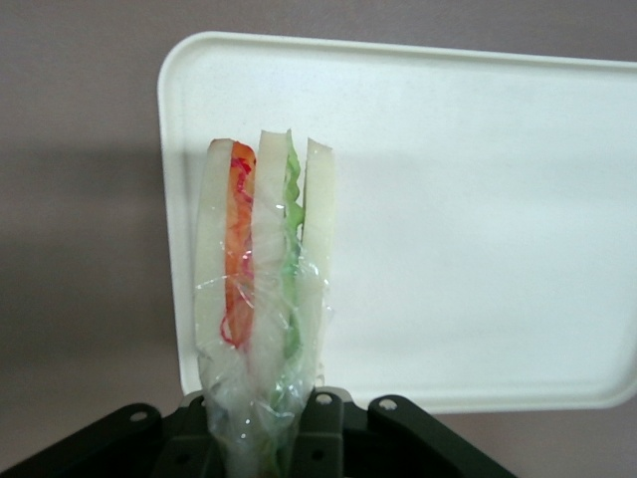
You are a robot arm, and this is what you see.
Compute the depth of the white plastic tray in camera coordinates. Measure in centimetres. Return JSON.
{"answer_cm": 29.0}

